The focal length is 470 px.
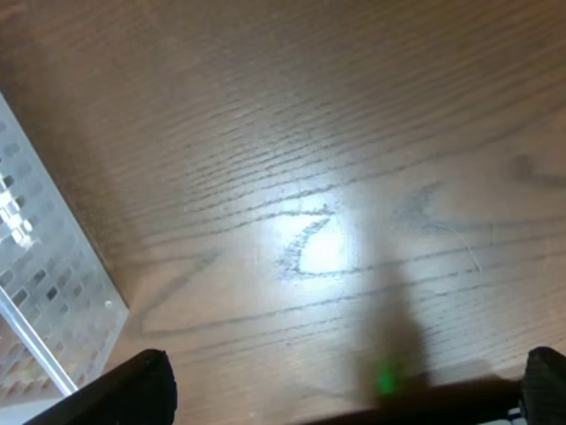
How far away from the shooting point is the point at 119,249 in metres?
0.347

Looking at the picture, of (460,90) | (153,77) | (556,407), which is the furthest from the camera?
(153,77)

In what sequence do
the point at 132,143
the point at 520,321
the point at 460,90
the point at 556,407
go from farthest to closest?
the point at 520,321, the point at 132,143, the point at 460,90, the point at 556,407

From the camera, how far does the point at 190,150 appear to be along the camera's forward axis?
0.991 feet

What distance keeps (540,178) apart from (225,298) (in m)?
0.237

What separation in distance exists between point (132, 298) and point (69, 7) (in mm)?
202

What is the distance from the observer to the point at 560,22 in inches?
9.30

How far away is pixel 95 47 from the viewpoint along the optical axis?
0.279 metres

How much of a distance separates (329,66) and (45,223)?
0.209 meters

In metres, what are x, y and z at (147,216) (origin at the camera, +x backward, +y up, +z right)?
(-0.330, -0.003, -0.091)

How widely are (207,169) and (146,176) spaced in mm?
41

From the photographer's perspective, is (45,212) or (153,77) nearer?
(153,77)

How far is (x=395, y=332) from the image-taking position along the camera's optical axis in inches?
13.85

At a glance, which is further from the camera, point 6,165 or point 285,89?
point 6,165

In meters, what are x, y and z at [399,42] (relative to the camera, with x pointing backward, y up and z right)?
(-0.253, 0.095, 0.065)

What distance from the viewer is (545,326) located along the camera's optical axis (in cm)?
33.3

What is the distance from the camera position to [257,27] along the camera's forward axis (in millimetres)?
261

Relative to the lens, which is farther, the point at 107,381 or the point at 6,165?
the point at 6,165

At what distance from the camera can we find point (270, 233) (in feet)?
1.062

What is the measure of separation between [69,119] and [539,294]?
34.0 centimetres

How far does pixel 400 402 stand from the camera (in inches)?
15.28

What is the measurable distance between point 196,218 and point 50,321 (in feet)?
0.354

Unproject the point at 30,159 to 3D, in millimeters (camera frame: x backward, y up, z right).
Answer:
(-315, 34, -158)
